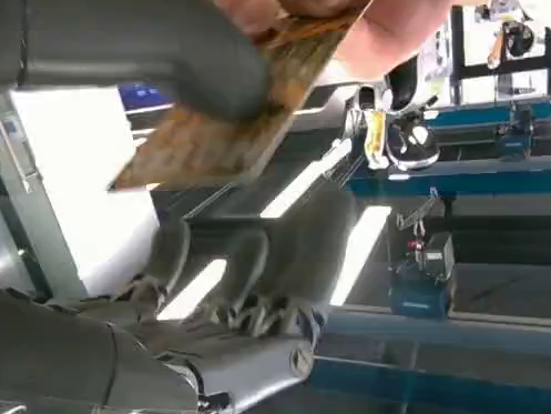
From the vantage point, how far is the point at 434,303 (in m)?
2.27

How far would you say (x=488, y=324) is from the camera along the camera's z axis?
2.39 meters

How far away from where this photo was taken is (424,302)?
90.65 inches

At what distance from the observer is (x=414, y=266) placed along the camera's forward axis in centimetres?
238.3

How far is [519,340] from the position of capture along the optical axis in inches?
91.62

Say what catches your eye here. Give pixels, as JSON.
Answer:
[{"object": "brown patterned card", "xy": [240, 138]}]
